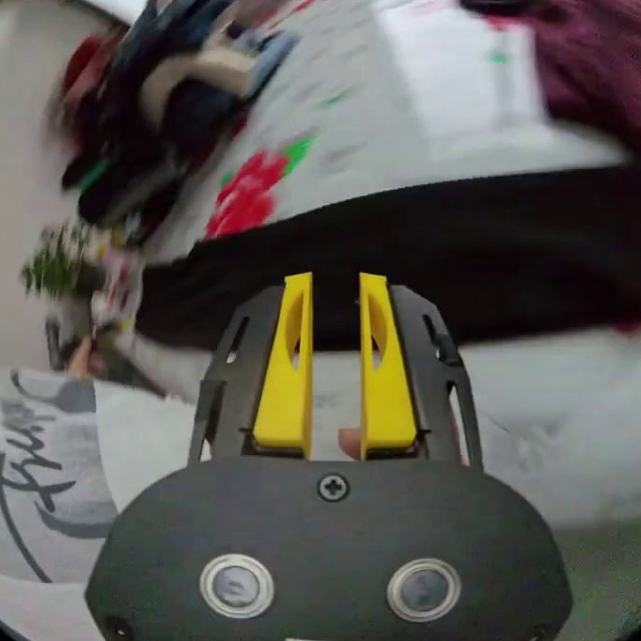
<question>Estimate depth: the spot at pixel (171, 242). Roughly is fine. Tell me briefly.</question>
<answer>Measured from the camera, the spot at pixel (171, 242) is 65 centimetres away.</answer>
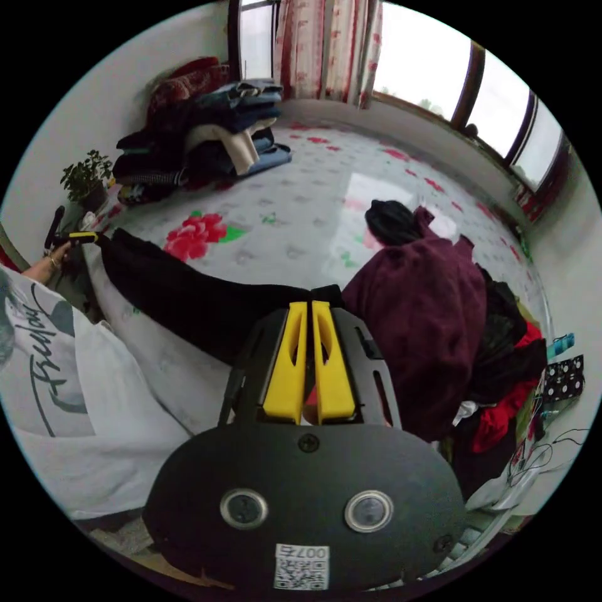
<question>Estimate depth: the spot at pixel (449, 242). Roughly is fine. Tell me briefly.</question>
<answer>Measured from the camera, the spot at pixel (449, 242) is 49 centimetres away.</answer>
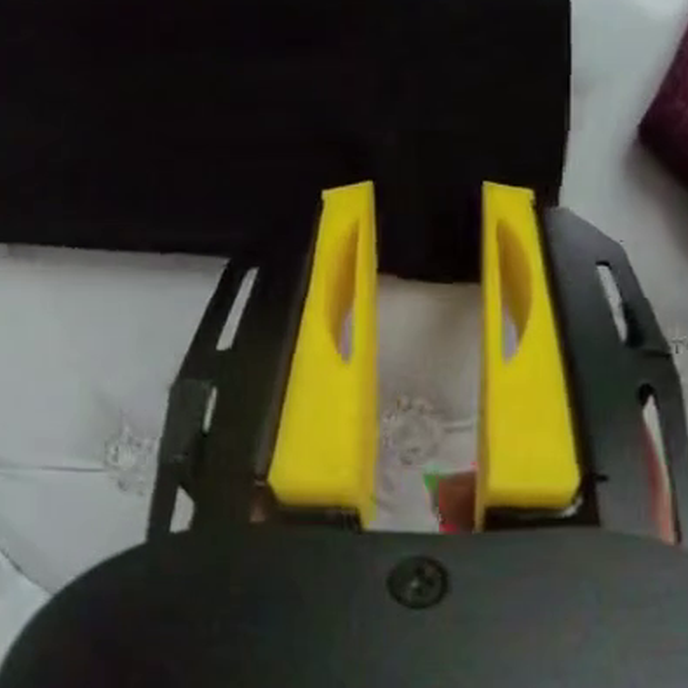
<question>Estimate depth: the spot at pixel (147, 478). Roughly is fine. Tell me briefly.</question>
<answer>Measured from the camera, the spot at pixel (147, 478) is 25 centimetres away.</answer>
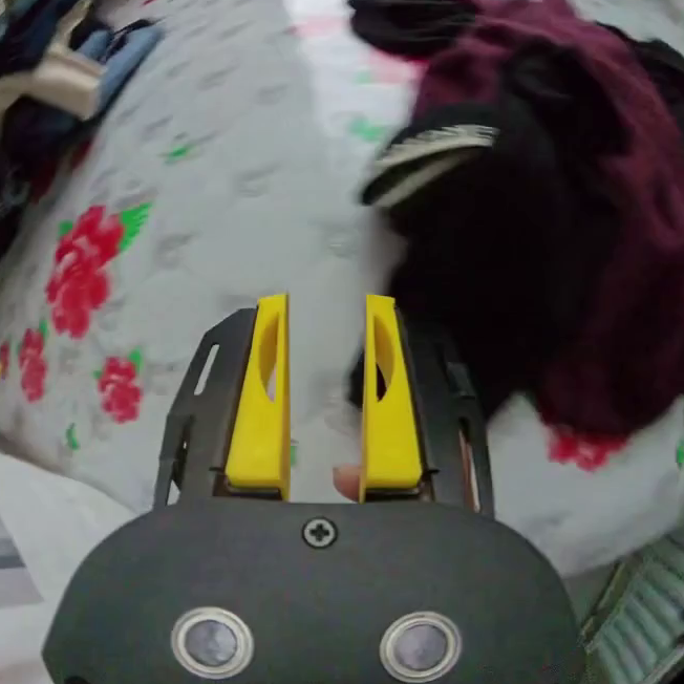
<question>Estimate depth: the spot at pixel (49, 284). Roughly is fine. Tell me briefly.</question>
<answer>Measured from the camera, the spot at pixel (49, 284) is 37 centimetres away.</answer>
